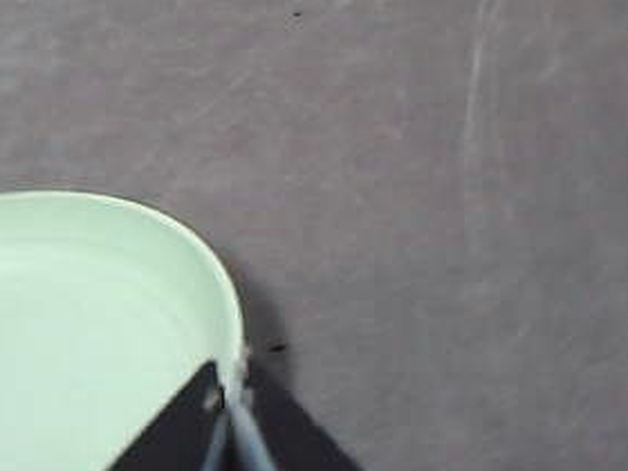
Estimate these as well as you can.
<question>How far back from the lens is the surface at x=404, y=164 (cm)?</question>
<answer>The depth is 38.5 cm.</answer>
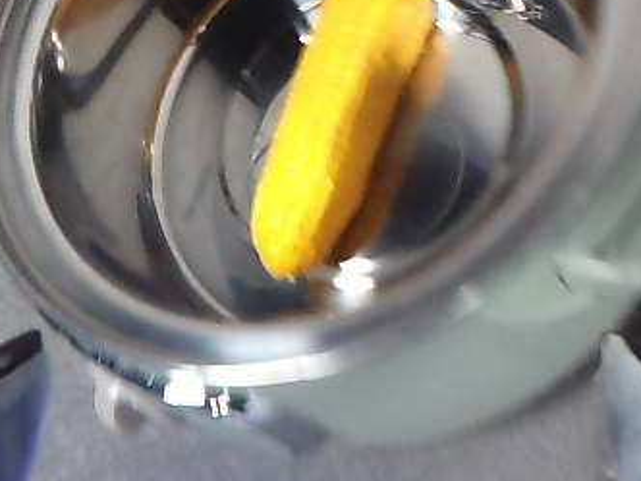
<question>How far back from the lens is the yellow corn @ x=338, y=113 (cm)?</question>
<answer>The depth is 30.9 cm.</answer>
